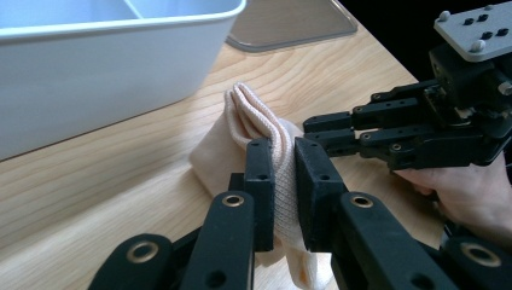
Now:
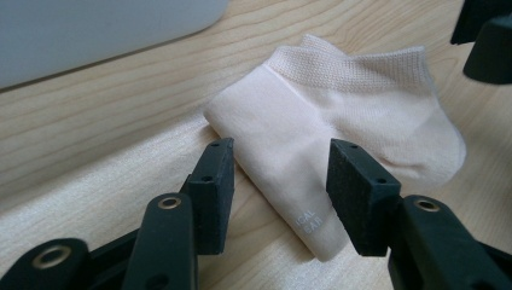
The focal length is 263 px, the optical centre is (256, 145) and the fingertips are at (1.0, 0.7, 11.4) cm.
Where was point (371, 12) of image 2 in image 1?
[307, 81]
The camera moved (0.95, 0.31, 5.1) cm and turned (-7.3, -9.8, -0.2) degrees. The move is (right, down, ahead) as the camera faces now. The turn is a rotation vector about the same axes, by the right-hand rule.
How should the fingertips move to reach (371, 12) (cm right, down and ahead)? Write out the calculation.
Match in image 1: (307, 81)
Lens distortion: small
With the camera's turn undone = (307, 81) rotated by (7.3, 9.8, 0.2) degrees = (359, 40)
Parallax in y = 40 - 12 = 28 px
Pixels from centre = 40 - 145 = -105 px
Depth = (focal length · move down - pixels from centre · move ahead) / parallax = (263 · 0.31 - (-105) · 5.1) / 28 = (81.53 - (-535.5)) / 28 = 617.03 / 28 = 22.0 cm
Right of the camera ≈ 9.8 cm
Down from the camera ≈ -11.2 cm
From the fingertips = (right, down, depth) - fingertips = (9.8, -11.2, 22.0) - (1.0, 0.7, 11.4) = (8.8, -11.9, 10.6) cm
If I closed now, would that point be between the fingertips? no
